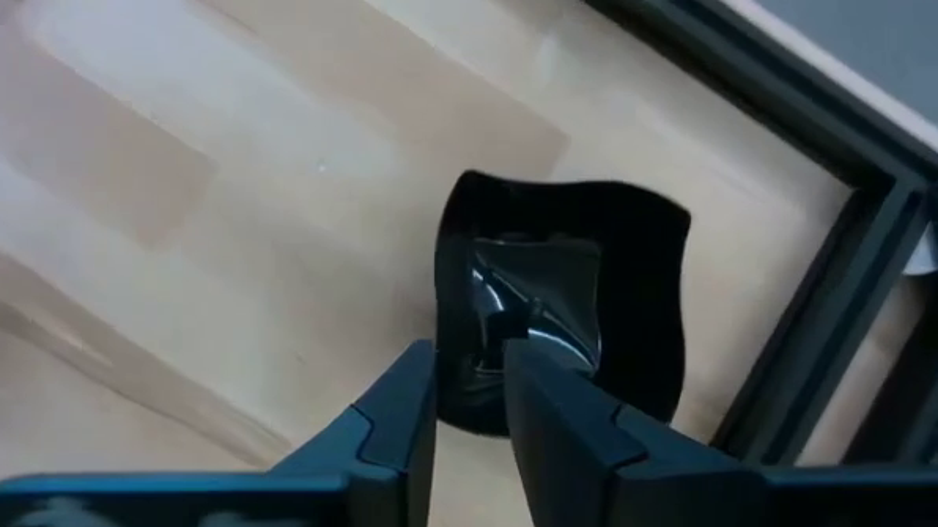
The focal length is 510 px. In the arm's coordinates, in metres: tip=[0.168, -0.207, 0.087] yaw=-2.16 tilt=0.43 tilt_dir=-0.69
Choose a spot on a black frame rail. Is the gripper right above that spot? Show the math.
Black frame rail: pixel (723, 49)
Where the gripper would land: (456, 350)
Error right in the picture ≈ 0.106 m
Error up in the picture ≈ 0.115 m
Picture right, in the arm's axes = (cos(yaw), sin(yaw)) = (cos(-2.16), sin(-2.16)) = (-0.556, -0.831)
Picture up, in the arm's axes = (-sin(yaw), cos(yaw)) = (0.831, -0.556)
Move = error right × picture right + error up × picture up = 0.106 × (-0.556, -0.831) + 0.115 × (0.831, -0.556) = (0.037, -0.152) m
Target = tip + move = (0.168, -0.207) + (0.037, -0.152) = (0.205, -0.359) m
Length of the move = √(0.037² + (-0.152)²) = 0.156 m
Lined up (within 0.02 m)? 0.156 ≥ 0.02, so no
